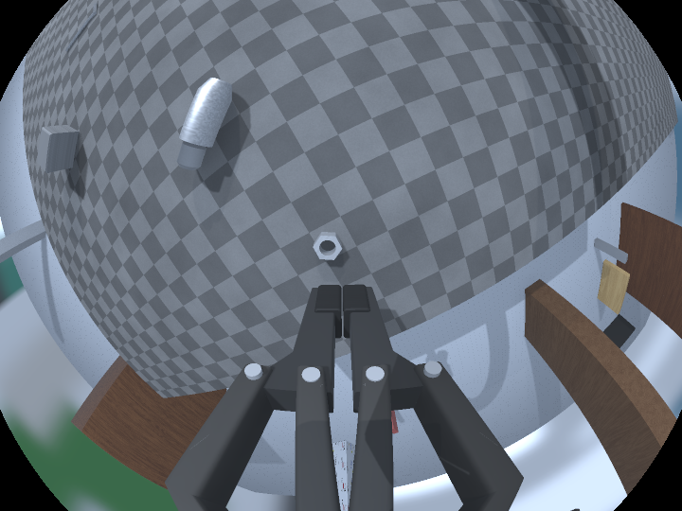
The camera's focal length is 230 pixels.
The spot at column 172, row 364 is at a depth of 169 mm.
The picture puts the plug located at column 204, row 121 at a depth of 81 mm.
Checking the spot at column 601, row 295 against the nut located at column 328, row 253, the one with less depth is the nut located at column 328, row 253.
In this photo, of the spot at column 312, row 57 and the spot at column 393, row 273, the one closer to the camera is the spot at column 312, row 57.
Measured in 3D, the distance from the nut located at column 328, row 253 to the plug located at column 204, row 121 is 92 mm.
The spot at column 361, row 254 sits 126 mm from the camera.
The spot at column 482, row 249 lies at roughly 125 mm from the camera.
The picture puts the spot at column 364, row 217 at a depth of 118 mm.
